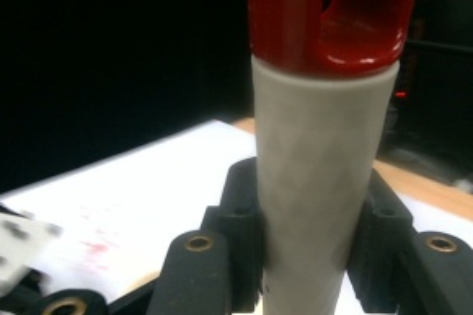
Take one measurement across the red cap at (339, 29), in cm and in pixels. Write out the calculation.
Real size: about 2.5 cm
Edges: (250, 29), (406, 29)
Size in the image = 406 - 250 = 156 px
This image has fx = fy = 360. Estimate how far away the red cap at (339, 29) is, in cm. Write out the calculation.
Depth = focal length * real size / size in the image = 360 * 2.5 / 156 = 5.8 cm
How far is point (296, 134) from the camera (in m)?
0.062
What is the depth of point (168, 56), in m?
1.316
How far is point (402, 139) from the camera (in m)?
2.017
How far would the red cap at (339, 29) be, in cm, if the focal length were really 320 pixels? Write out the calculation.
Depth = focal length * real size / size in the image = 320 * 2.5 / 156 = 5.1 cm
